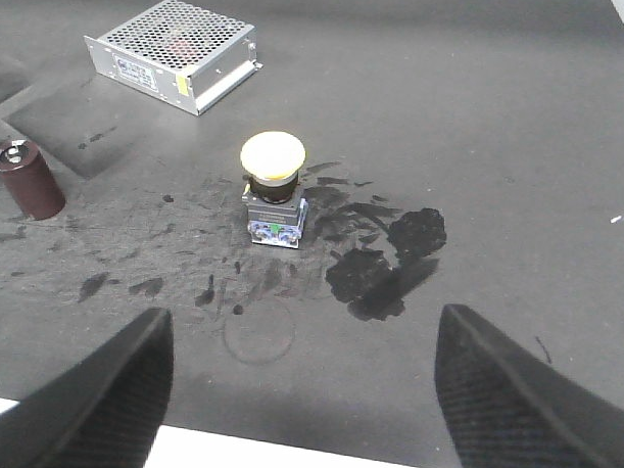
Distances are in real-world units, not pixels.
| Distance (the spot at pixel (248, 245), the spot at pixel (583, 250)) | 23.0 centimetres |
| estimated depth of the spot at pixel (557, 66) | 49.8 centimetres |
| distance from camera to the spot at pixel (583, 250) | 35.2 centimetres |
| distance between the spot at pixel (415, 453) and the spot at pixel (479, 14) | 48.4 centimetres |
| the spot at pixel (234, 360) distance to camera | 30.0 centimetres |
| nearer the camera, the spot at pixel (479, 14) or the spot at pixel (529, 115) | The spot at pixel (529, 115) |
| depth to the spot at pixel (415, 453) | 26.8 centimetres |
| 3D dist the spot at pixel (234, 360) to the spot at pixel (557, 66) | 42.2 centimetres |
